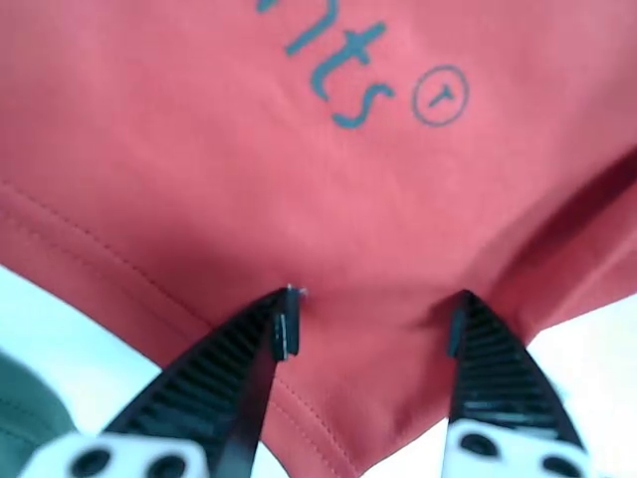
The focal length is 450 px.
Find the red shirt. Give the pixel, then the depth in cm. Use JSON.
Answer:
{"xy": [250, 169], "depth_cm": 10.1}

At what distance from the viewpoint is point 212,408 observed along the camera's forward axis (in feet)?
0.284

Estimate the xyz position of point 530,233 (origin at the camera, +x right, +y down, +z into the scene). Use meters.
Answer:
(0.056, 0.000, 0.115)

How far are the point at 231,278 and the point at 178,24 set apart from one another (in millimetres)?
59

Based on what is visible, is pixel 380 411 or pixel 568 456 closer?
pixel 568 456

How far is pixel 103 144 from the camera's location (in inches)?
3.72

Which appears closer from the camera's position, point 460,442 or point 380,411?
point 460,442

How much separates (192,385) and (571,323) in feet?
0.338

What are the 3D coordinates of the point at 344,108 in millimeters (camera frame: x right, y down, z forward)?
(8, -26, 95)

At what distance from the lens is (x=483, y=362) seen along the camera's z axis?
96mm

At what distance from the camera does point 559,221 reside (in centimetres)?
11.2

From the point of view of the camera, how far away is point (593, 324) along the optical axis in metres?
0.128

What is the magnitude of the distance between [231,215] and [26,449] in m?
0.078

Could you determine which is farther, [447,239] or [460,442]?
[447,239]

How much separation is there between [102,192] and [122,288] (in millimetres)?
23

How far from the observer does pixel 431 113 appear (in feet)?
0.316

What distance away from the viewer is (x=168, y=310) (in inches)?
4.45

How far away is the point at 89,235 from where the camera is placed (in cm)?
10.3
